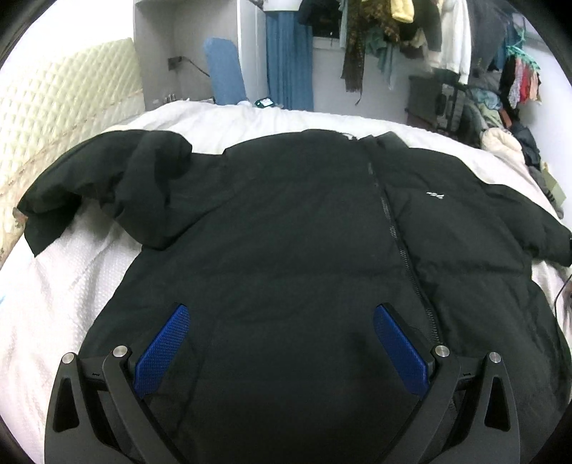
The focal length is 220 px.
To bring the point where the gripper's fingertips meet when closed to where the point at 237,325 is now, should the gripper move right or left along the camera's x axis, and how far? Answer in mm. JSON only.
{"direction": "left", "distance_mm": 32}

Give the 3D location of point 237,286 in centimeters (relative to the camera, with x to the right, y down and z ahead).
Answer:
(-3.7, 3.9, 17.9)

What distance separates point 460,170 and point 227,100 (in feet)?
3.299

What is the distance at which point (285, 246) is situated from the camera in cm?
20.9

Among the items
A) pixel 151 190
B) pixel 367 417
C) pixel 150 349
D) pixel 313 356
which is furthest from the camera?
pixel 151 190

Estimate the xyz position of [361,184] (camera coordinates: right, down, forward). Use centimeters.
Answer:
(11.1, -7.8, 28.8)

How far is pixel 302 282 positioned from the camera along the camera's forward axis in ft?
0.584

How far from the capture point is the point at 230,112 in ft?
2.220

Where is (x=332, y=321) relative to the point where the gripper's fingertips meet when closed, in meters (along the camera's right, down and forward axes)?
(0.036, 0.023, 0.017)

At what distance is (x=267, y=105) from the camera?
0.940m

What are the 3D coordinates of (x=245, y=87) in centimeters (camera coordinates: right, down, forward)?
(-23.1, -96.1, 113.8)

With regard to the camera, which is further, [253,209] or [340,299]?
[253,209]

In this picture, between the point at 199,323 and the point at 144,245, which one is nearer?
the point at 199,323

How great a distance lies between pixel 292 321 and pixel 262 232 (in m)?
0.104

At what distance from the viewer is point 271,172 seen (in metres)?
0.308

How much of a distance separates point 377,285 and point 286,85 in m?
2.066

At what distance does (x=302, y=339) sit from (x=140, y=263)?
0.191m

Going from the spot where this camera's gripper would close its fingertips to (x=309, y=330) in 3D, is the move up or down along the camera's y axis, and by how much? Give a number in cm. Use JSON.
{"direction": "down", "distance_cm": 2.8}

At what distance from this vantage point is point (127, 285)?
0.607 feet

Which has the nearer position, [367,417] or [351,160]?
[367,417]

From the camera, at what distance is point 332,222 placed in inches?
9.16

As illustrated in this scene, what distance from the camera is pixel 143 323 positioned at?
15.0cm

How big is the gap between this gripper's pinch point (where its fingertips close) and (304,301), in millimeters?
39

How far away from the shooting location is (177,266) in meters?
0.202

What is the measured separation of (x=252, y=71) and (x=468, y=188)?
1.527m

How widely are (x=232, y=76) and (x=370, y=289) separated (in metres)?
1.180

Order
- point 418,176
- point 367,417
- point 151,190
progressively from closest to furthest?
1. point 367,417
2. point 151,190
3. point 418,176
